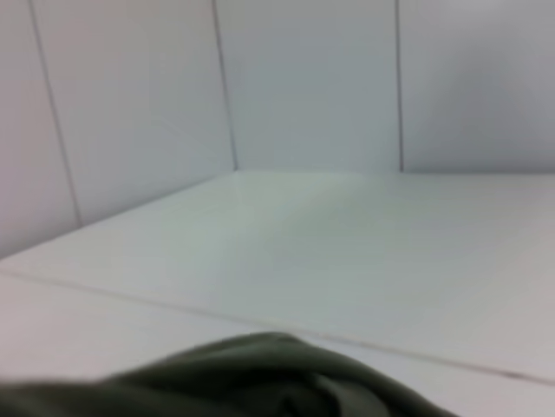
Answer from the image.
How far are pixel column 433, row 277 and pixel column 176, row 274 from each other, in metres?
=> 0.304
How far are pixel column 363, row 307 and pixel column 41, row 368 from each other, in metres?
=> 0.291
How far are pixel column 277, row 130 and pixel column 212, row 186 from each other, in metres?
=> 0.184
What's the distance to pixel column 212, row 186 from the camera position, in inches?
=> 44.0
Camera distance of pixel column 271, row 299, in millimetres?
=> 537
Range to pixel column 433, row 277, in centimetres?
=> 53.4
